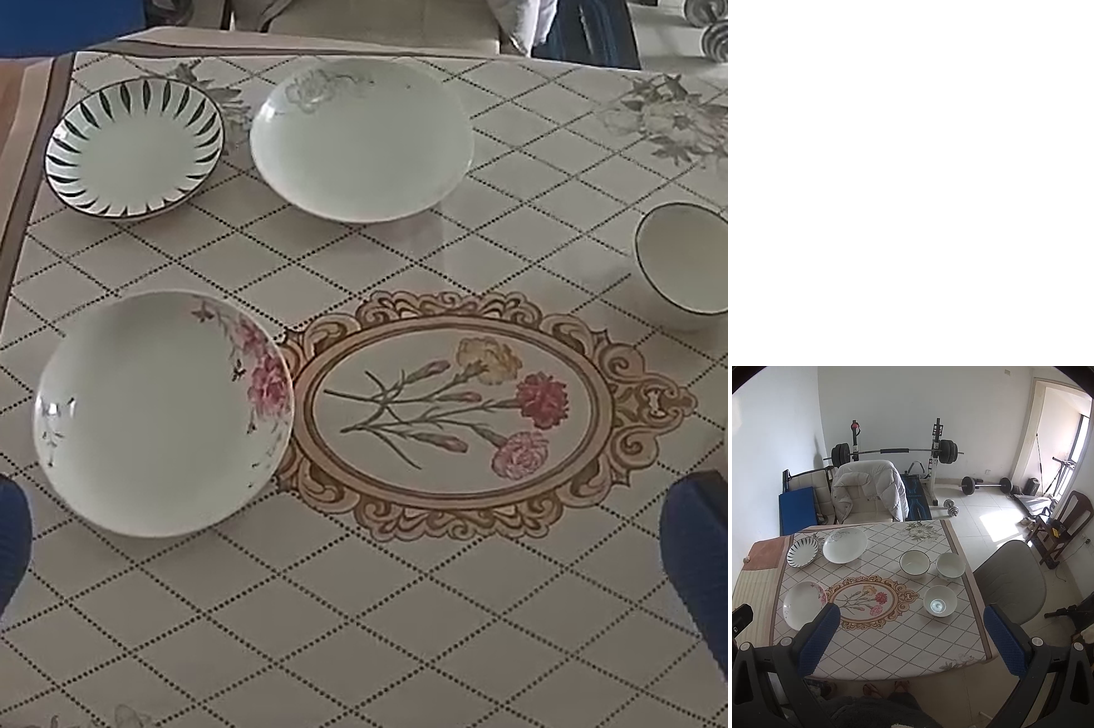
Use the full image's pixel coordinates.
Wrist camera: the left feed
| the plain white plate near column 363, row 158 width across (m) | 0.213 |
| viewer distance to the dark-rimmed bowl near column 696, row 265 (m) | 0.627 |
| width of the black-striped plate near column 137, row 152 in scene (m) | 0.180 |
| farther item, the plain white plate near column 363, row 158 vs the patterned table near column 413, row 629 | plain white plate |
